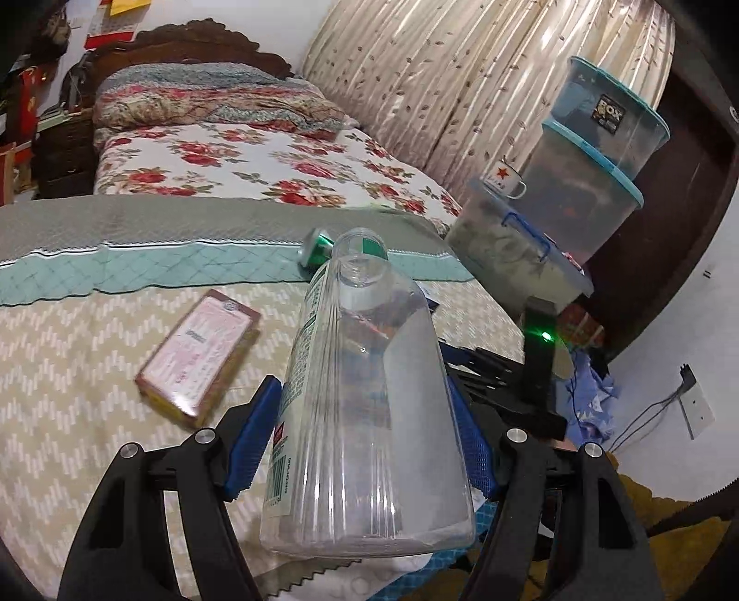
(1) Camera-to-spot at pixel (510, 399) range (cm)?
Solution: Around 19.4 centimetres.
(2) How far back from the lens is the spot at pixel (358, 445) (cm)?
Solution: Around 6.8 centimetres.
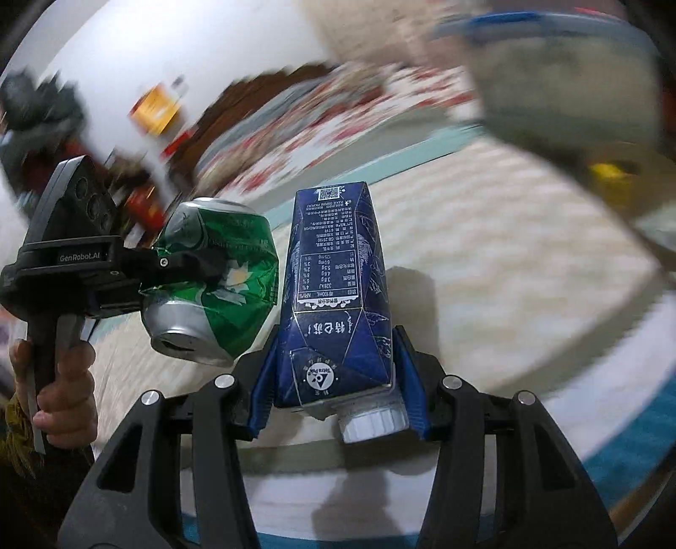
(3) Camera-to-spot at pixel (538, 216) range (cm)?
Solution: Around 15.8 centimetres.
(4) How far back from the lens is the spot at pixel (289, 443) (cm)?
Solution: Around 12.9 centimetres.
